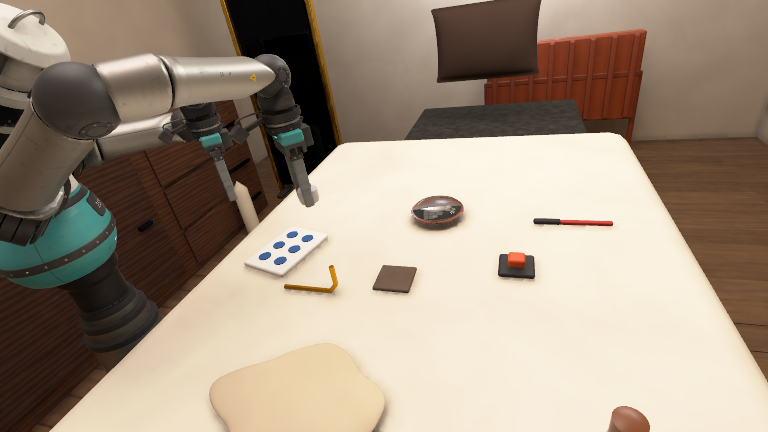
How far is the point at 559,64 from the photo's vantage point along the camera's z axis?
2.613 meters

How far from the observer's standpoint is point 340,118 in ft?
11.634

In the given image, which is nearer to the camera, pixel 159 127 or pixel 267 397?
pixel 267 397

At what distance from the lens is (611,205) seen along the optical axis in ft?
2.852

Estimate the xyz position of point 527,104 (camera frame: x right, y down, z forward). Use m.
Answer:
(0.941, -0.731, 2.584)

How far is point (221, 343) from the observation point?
0.680 m

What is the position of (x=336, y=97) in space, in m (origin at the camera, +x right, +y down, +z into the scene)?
(-0.416, -1.038, 3.452)

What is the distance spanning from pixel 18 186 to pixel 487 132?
207.9 cm

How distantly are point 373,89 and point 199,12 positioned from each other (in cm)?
145.0

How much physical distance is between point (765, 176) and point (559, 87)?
126.4 centimetres

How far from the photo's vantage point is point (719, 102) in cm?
267.4

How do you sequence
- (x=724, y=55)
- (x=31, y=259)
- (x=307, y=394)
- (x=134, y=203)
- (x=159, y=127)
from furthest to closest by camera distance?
(x=724, y=55) → (x=134, y=203) → (x=159, y=127) → (x=31, y=259) → (x=307, y=394)

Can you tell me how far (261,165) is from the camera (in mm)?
3675

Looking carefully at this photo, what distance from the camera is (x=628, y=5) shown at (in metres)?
2.543

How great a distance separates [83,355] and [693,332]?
2.084 metres

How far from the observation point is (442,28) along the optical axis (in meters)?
2.071

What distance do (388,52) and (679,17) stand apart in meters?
1.944

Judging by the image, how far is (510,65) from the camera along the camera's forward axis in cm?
206.3

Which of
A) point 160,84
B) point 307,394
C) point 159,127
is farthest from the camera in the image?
point 159,127

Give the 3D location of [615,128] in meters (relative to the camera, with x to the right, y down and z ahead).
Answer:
(1.729, -0.653, 2.942)

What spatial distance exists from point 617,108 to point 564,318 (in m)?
2.563

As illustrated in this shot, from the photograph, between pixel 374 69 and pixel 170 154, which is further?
pixel 374 69

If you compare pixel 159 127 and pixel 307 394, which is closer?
pixel 307 394
